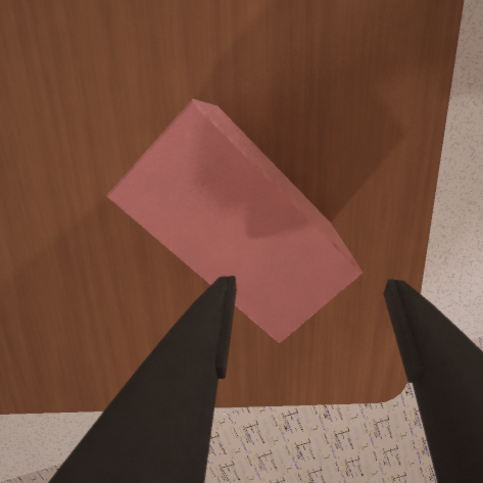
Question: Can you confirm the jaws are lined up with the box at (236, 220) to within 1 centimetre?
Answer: no

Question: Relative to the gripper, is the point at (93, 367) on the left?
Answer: yes

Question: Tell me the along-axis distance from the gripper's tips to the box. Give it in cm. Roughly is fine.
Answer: 2 centimetres

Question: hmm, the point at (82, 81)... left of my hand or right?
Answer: left

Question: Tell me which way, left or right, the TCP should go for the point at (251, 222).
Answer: left

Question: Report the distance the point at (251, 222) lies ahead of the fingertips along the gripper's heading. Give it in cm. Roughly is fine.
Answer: 2 centimetres

